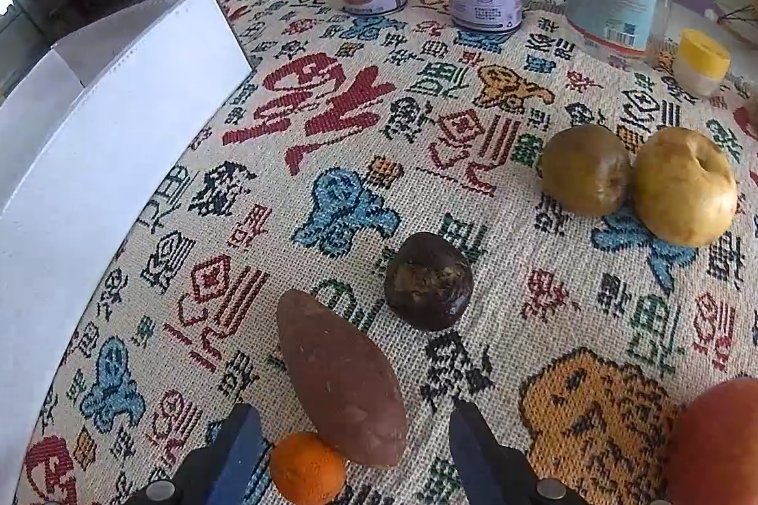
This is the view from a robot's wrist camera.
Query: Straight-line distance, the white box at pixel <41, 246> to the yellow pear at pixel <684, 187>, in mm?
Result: 352 mm
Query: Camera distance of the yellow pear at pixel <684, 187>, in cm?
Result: 12.6 cm
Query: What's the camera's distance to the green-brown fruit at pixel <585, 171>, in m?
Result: 0.151 m
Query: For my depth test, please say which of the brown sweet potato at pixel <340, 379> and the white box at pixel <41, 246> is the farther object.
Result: The white box
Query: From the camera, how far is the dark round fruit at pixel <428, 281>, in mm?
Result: 161 mm
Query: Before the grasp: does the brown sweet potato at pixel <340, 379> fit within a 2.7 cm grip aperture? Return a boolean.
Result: False
